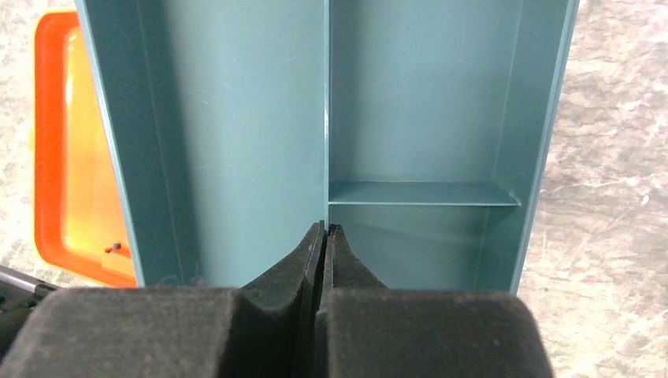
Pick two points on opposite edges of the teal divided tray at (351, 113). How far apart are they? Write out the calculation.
Real size ≈ 15.4 cm
Edge pixels: (109, 146), (547, 146)
Apparent size = 547 − 109 = 438 px
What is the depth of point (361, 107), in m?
0.144
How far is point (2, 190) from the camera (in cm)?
42.0
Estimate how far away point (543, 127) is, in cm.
11.8
